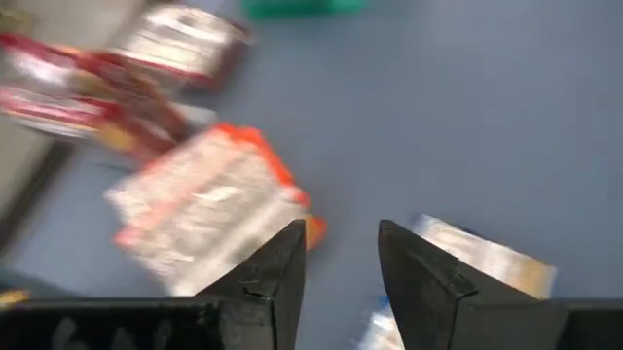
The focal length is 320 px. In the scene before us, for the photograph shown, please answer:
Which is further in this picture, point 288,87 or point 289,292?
point 288,87

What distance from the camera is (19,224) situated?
34.0 cm

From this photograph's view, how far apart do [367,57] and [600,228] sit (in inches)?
10.97

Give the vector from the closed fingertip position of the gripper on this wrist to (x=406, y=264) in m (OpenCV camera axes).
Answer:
(0.014, 0.003, -0.029)

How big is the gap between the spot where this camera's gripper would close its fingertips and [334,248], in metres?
0.17

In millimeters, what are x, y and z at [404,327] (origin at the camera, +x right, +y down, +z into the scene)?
(24, 40, 83)

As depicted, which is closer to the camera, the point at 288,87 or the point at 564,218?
the point at 564,218

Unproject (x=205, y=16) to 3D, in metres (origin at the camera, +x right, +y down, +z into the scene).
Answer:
(-0.135, -0.202, 0.390)

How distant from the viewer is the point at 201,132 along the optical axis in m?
0.36

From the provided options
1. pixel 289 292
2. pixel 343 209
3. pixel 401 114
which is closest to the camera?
pixel 289 292

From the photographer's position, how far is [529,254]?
252 mm

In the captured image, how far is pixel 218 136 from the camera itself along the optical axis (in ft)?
1.04

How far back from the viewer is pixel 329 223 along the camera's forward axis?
290mm

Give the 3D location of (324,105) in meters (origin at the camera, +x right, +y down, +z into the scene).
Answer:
(0.012, -0.081, 0.353)

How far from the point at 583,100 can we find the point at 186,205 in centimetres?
38.3

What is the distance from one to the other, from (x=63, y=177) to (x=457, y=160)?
433mm

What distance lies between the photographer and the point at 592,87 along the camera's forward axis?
31.2 cm

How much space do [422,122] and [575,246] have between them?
0.544 ft

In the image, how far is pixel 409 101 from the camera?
1.109ft

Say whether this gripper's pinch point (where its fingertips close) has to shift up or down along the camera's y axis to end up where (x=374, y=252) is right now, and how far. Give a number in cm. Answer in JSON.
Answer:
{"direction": "down", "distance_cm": 4.5}

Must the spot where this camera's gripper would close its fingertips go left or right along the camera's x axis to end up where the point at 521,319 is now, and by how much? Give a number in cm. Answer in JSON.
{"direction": "right", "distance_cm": 1.8}

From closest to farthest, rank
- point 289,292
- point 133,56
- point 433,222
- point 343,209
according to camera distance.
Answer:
point 289,292 < point 433,222 < point 343,209 < point 133,56

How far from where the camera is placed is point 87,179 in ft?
1.17

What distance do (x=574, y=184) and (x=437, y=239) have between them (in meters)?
0.14

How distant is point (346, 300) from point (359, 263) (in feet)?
0.11

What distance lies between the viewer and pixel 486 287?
0.06 m
